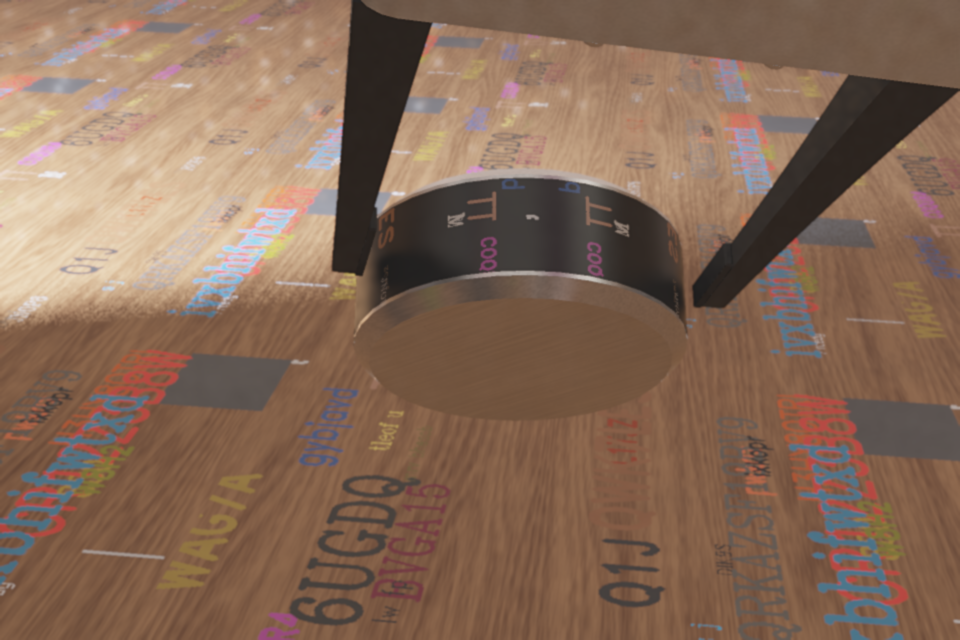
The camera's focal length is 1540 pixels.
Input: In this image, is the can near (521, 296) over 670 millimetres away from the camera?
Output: nope
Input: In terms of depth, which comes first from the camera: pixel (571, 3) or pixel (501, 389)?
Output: Pixel (571, 3) is nearer the lens.
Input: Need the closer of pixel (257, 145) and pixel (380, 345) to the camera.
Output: Pixel (380, 345) is the nearer one.
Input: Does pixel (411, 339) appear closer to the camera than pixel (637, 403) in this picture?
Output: yep
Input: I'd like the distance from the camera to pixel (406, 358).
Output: Depth: 389 millimetres.
